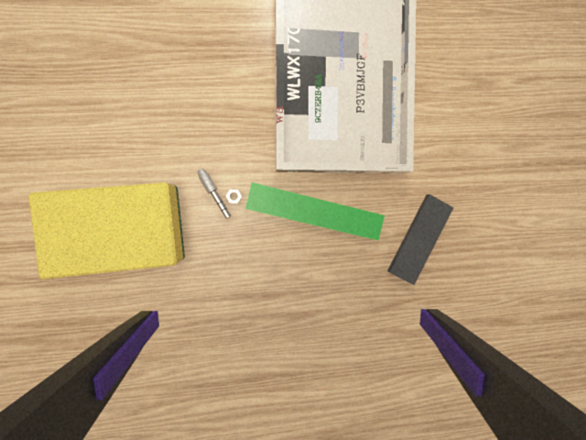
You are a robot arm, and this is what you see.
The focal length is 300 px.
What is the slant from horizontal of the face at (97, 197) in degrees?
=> 0
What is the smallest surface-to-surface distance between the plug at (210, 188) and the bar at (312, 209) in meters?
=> 0.015
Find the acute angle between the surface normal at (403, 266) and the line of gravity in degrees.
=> 0
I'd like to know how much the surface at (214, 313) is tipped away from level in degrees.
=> 0
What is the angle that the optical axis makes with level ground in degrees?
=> 83
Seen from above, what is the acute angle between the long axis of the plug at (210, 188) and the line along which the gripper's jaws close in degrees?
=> 60
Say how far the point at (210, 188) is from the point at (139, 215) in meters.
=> 0.065
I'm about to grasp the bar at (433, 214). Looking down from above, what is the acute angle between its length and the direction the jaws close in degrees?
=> 62
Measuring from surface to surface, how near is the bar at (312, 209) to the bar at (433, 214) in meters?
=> 0.026
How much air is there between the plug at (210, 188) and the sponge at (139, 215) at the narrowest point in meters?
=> 0.023
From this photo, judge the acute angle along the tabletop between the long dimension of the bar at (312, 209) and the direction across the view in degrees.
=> 14
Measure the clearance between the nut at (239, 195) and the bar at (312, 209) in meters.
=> 0.006
